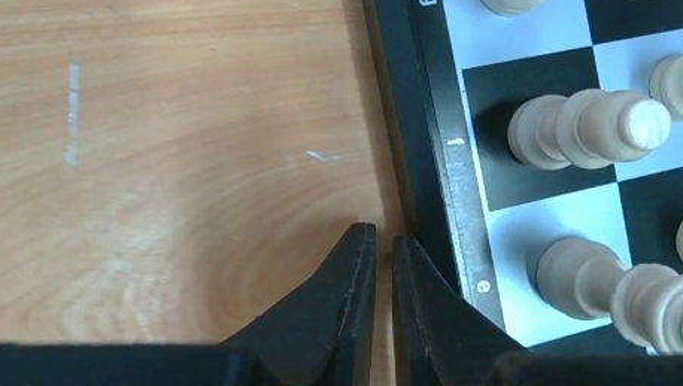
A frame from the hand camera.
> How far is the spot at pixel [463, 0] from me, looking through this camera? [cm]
It's about 14.4 cm away.
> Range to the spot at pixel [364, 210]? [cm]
Somewhere near 15.3 cm.
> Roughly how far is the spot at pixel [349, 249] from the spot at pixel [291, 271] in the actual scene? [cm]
Looks like 2.9 cm.
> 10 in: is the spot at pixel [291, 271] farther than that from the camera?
No.
